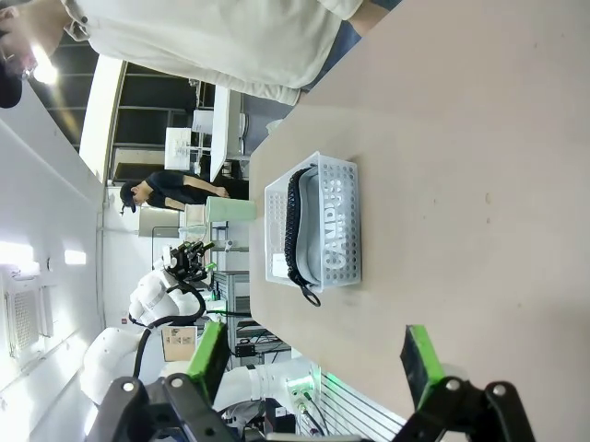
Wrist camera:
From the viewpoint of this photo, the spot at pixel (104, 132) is 425 cm away.
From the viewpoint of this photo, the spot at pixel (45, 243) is 258 cm away.
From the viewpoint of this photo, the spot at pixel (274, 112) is 317 cm away.
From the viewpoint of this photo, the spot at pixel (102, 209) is 446 cm away.
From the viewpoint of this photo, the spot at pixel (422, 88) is 38 cm away.
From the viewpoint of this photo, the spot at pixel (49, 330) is 249 cm away.
